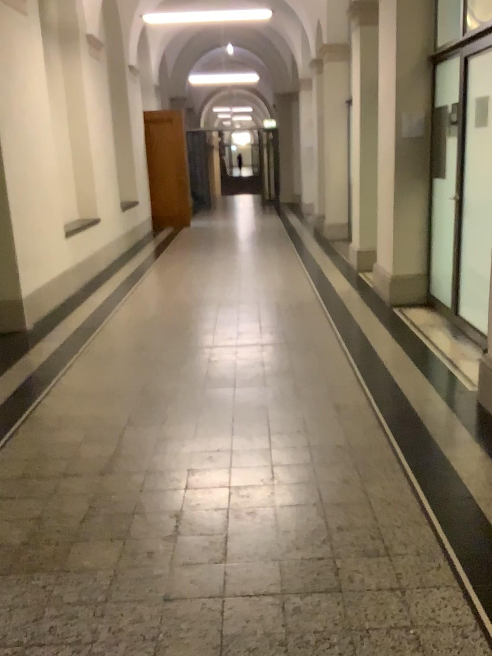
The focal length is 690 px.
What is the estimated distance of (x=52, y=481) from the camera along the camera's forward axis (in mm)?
3262

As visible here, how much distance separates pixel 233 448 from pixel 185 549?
933 millimetres

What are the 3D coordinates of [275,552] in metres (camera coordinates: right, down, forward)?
(0.11, 0.85, 2.59)

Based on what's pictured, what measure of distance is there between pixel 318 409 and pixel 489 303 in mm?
1122

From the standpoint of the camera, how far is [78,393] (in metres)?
4.49

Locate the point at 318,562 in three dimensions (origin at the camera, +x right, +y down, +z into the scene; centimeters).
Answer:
(26, 86, 251)

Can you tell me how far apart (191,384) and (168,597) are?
2271 millimetres

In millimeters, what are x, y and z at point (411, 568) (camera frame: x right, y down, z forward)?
(593, 860, 2439)

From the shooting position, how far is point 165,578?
2459 millimetres

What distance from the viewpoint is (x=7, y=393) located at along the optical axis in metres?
4.47

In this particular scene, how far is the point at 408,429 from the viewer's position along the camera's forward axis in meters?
3.67

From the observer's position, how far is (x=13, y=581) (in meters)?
2.49

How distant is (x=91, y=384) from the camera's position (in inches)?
184

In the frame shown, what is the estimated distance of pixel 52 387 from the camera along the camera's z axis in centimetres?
465

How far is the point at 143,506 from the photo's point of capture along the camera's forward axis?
2.97 meters
